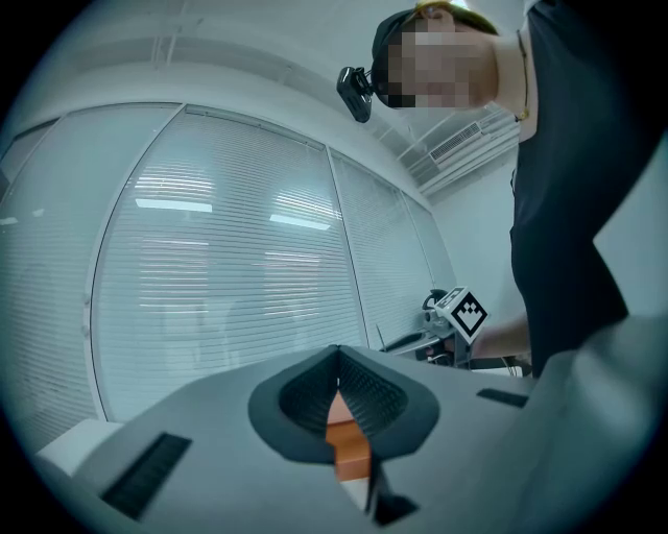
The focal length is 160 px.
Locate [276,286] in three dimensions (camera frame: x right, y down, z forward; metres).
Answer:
(-0.249, 0.087, 0.638)

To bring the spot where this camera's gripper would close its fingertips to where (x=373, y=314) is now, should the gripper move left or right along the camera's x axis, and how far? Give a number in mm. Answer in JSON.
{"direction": "right", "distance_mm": 205}

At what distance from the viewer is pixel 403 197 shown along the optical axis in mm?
1778

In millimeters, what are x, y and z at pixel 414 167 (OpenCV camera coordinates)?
(1502, -1858, 2501)

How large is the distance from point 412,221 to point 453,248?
46.01 inches

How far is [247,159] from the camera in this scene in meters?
0.727

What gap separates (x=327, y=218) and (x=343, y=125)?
5.290 feet

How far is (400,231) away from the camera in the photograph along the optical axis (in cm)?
137.5

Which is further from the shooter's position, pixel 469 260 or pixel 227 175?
pixel 469 260

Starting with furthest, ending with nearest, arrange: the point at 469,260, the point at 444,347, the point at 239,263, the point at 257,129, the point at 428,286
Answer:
the point at 469,260 > the point at 428,286 > the point at 257,129 > the point at 239,263 > the point at 444,347

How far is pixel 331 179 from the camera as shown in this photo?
1.048 meters

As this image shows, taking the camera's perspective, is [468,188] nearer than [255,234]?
No

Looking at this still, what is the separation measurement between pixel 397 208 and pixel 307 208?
3.549 ft

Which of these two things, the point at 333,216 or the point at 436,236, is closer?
the point at 333,216

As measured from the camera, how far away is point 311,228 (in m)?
0.827

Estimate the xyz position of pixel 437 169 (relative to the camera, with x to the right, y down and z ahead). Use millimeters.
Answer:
(1870, -1758, 2307)

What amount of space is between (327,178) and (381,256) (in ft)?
2.185

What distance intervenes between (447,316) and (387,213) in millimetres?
1312

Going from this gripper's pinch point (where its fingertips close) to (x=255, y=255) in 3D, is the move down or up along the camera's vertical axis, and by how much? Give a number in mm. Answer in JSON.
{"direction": "up", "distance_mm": 99}

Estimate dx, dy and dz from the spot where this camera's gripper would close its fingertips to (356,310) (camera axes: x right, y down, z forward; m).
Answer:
(0.106, 0.186, 0.710)

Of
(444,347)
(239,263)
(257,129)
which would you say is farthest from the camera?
(257,129)

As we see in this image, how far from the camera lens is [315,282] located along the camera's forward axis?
0.745 metres

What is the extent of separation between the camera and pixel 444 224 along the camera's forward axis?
2.325 m

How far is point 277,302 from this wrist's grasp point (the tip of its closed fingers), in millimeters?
576

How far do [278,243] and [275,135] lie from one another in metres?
0.886

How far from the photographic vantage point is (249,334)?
20.68 inches

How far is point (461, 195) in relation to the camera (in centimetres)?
211.0
